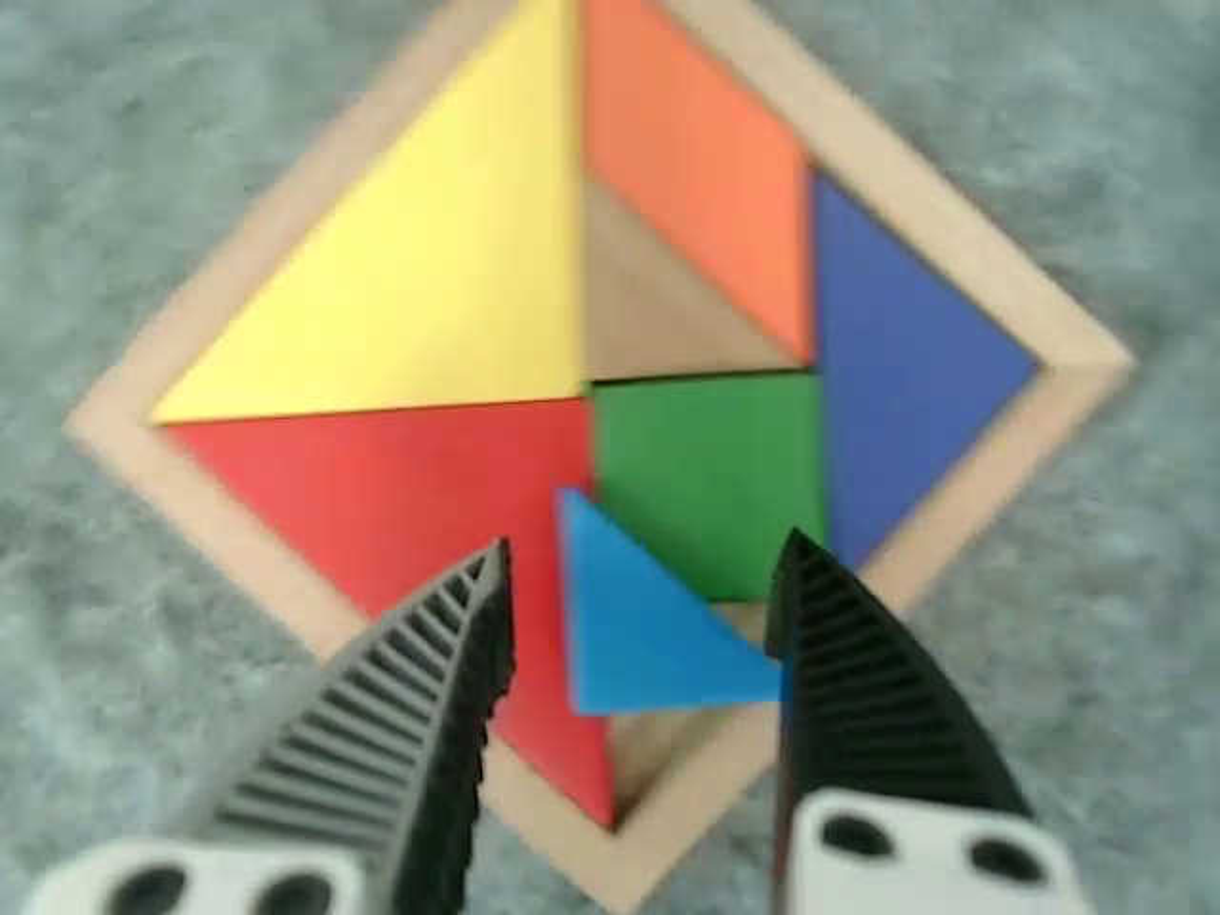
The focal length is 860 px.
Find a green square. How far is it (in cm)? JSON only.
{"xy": [706, 467], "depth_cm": 13.1}
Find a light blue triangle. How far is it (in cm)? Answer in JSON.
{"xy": [649, 631], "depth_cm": 12.9}
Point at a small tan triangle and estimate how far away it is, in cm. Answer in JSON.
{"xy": [649, 307], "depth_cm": 13.1}
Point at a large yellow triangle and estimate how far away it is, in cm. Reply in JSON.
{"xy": [422, 267], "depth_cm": 13.0}
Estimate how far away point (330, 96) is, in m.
0.138
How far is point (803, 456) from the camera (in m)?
0.131
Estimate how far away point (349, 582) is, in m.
0.132
